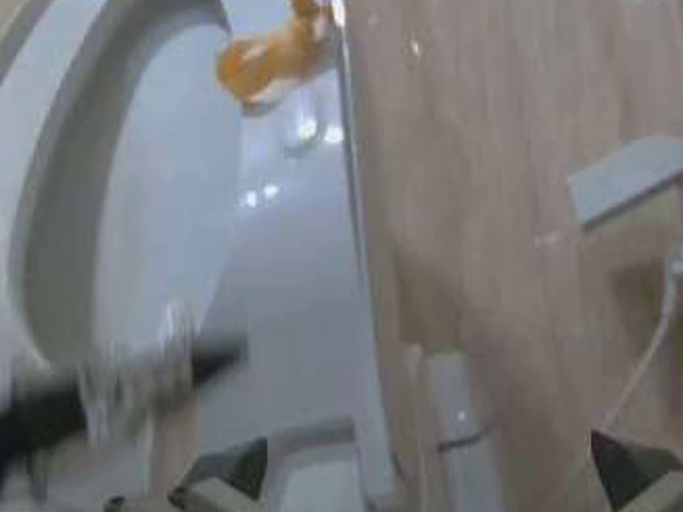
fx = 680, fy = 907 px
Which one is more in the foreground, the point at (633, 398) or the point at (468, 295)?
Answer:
the point at (633, 398)
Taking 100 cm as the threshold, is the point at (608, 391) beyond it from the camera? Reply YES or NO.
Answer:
NO
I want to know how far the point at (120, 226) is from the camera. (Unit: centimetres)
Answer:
60.4 cm
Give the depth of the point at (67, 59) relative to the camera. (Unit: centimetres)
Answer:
61.2 cm
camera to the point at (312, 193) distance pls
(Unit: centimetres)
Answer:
45.4 cm
